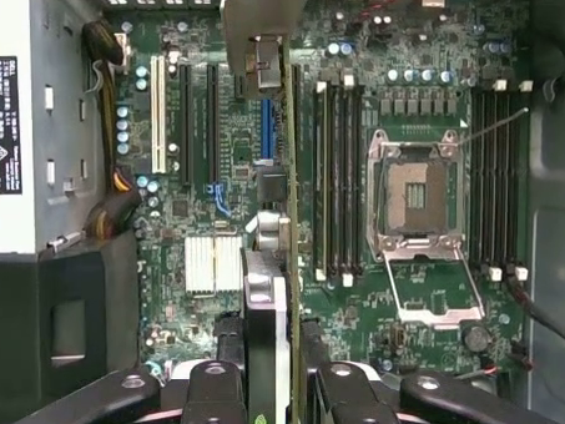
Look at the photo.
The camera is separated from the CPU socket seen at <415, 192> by 39.0 cm.
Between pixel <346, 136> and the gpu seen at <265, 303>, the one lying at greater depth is pixel <346, 136>.
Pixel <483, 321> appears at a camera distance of 40.9 cm.
